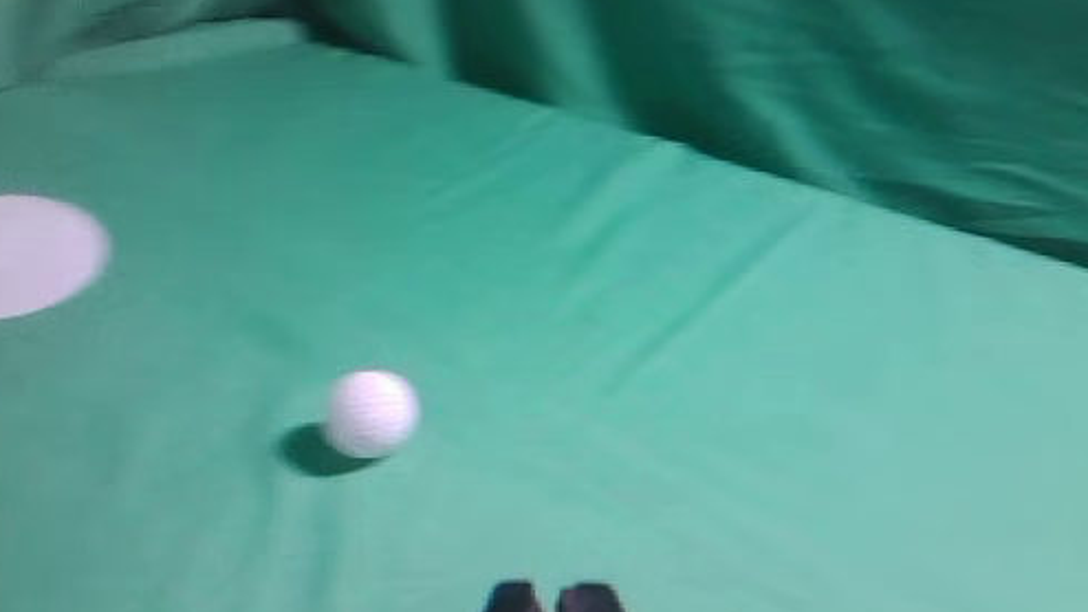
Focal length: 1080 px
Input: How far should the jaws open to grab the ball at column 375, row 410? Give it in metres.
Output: about 0.041 m
